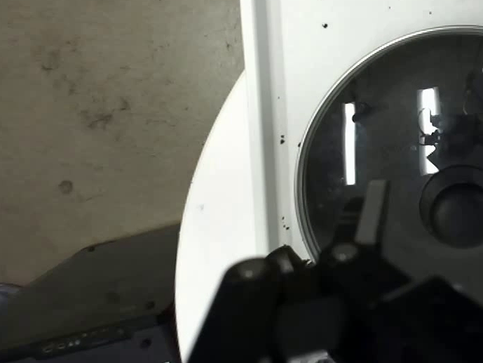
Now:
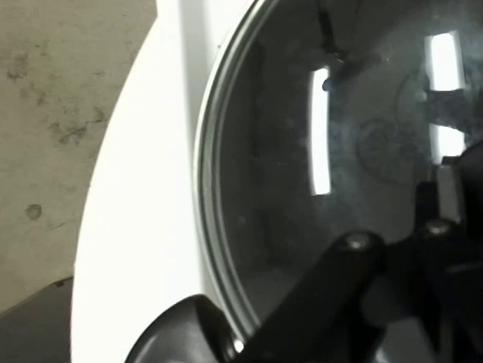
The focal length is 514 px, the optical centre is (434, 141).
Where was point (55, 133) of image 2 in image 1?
[85, 119]
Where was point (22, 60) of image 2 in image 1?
[55, 54]
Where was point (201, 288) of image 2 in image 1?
[264, 246]
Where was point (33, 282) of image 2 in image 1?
[66, 248]
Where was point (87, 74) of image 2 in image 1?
[113, 68]
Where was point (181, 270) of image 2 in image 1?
[251, 235]
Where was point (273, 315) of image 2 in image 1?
on the gripper
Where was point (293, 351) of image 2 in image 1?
on the gripper
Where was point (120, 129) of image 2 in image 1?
[213, 144]
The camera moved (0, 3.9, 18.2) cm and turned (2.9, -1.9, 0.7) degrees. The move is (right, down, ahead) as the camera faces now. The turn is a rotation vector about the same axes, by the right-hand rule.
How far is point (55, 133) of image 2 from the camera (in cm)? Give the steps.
In image 1: (85, 119)
Lens distortion: small
Corrected for the turn = (85, 119) rotated by (-2.9, 1.9, -0.7) degrees = (110, 149)
Shift in x = 110 − 55 = 55 px
Pixels from centre = 110 − 434 = -324 px
Depth = (focal length × move right − pixels from centre × move ahead) ÷ shift = (514 × 0 − (-324) × 18.2) ÷ 55 = (0 − (-5896.8)) ÷ 55 = 5896.8 ÷ 55 = 107.2 cm
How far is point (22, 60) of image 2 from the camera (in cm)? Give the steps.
In image 1: (55, 54)
Lens distortion: small
Corrected for the turn = (55, 54) rotated by (-2.9, 1.9, -0.7) degrees = (82, 87)
Shift in x = 82 − 22 = 60 px
Pixels from centre = 82 − 434 = -352 px
Depth = (focal length × move right − pixels from centre × move ahead) ÷ shift = (514 × 0 − (-352) × 18.2) ÷ 60 = (0 − (-6406.4)) ÷ 60 = 6406.4 ÷ 60 = 106.8 cm
